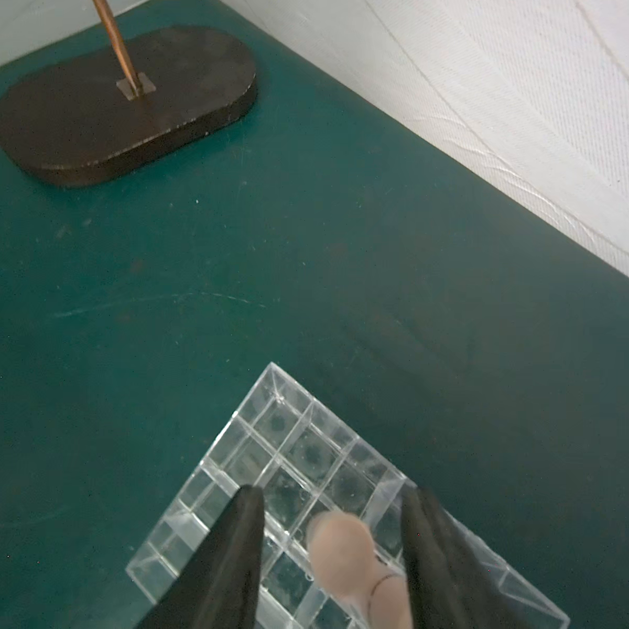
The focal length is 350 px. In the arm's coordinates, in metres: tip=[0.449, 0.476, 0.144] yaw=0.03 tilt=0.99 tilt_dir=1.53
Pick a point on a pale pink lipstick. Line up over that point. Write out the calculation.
Pale pink lipstick: pixel (341, 549)
Going straight down, the gripper lands at: (304, 516)
Offset right in the image ≈ 0.006 m
Offset up in the image ≈ -0.009 m
Image right, in the arm's axes = (cos(yaw), sin(yaw)) = (cos(0.03), sin(0.03)) = (1.000, 0.030)
Image up, in the arm's axes = (-sin(yaw), cos(yaw)) = (-0.030, 1.000)
Move = offset right × image right + offset up × image up = 0.006 × (1.000, 0.030) + (-0.009) × (-0.030, 1.000) = (0.006, -0.009) m
Target = tip + move = (0.449, 0.476) + (0.006, -0.009) = (0.455, 0.467) m
Length of the move = √(0.006² + (-0.009)²) = 0.011 m
Lined up already (within 0.02 m)? 0.011 < 0.02, so yes
